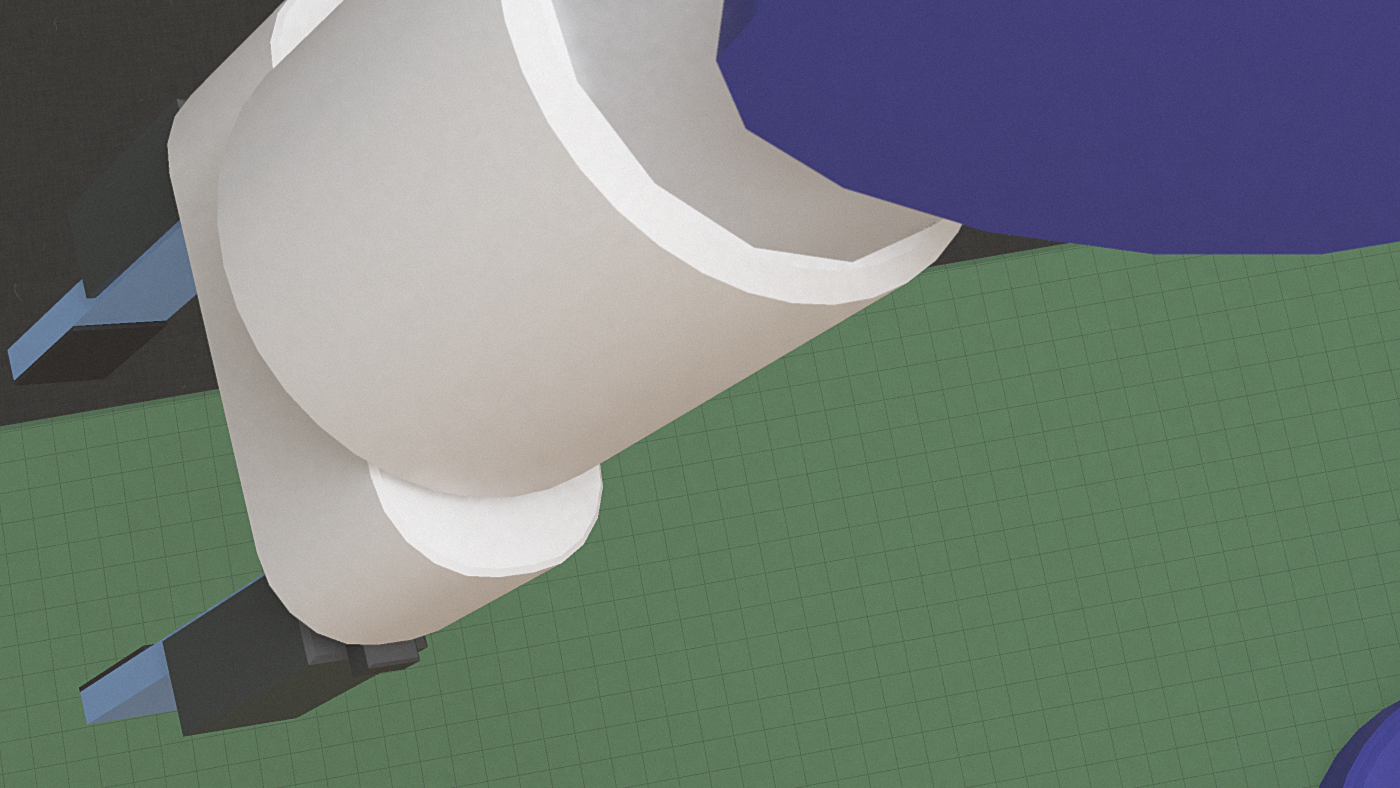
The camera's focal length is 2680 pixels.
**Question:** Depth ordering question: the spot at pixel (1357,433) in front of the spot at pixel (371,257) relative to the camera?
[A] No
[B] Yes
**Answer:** A

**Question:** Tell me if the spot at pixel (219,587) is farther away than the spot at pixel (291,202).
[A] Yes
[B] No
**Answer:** A

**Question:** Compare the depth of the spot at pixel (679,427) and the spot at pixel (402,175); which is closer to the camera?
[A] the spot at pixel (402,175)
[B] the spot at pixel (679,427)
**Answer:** A

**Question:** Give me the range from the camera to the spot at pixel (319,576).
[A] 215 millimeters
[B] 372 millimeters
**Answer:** B

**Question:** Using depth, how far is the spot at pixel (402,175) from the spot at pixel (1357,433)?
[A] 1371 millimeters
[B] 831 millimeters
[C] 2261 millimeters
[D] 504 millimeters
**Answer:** D

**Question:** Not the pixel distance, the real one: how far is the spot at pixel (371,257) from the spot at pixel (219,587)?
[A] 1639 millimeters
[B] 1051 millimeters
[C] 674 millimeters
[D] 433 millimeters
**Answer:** D

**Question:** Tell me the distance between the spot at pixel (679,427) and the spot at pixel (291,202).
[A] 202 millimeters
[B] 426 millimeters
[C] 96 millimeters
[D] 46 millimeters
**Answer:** B

